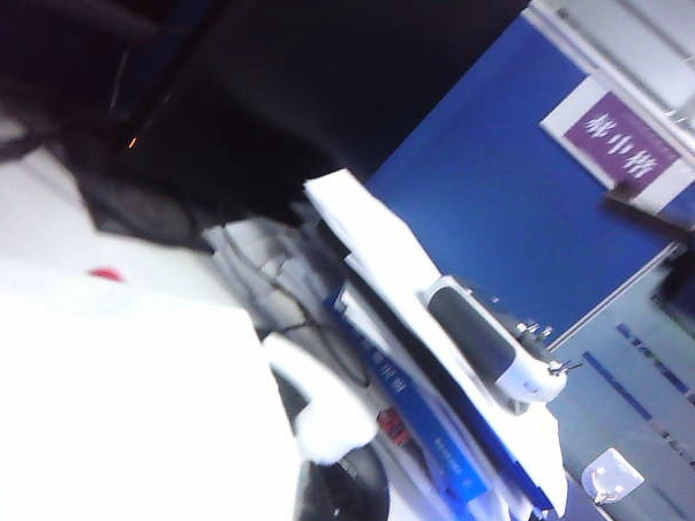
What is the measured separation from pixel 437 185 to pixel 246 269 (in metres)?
0.307

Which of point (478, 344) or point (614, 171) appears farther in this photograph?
point (614, 171)

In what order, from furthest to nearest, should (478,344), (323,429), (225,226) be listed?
(225,226)
(478,344)
(323,429)

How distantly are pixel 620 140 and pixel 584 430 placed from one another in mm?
393

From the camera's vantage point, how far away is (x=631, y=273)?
0.649 m

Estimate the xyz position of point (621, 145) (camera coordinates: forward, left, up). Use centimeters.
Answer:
(63.9, -33.4, 14.0)

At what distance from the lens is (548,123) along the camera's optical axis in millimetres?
661

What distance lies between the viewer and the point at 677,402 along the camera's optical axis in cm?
68.9

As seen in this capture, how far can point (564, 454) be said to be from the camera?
740 millimetres

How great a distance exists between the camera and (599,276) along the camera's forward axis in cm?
65.8

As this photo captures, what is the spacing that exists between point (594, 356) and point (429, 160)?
1.143 feet

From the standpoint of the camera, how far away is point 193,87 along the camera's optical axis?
17.35 inches

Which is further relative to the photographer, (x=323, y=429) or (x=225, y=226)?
(x=225, y=226)

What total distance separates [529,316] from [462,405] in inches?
9.89

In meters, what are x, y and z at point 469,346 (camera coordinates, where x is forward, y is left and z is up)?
(0.496, -0.116, -0.081)

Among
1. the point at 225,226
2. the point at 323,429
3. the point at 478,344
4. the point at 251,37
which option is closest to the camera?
the point at 323,429

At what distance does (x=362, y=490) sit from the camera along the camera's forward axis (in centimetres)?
39.2

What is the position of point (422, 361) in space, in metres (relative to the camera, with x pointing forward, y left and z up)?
(0.510, -0.073, -0.098)

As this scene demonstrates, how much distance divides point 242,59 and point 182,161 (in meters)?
0.114

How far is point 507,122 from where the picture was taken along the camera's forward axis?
675 mm

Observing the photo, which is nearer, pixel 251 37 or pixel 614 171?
pixel 251 37

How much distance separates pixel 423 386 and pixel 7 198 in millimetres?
368

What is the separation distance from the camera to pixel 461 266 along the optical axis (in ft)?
2.334
